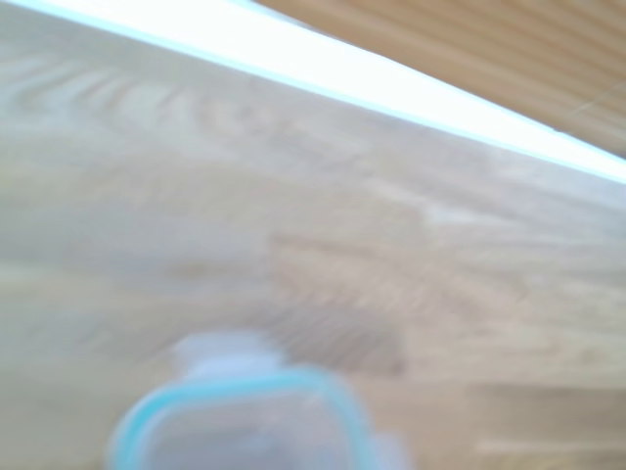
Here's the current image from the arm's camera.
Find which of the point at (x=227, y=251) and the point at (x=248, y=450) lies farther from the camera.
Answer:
The point at (x=227, y=251).
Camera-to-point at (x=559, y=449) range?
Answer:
Around 47.1 centimetres.
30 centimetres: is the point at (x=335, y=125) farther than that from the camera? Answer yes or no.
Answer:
Yes.
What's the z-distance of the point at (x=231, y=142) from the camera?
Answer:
Around 43.5 centimetres.
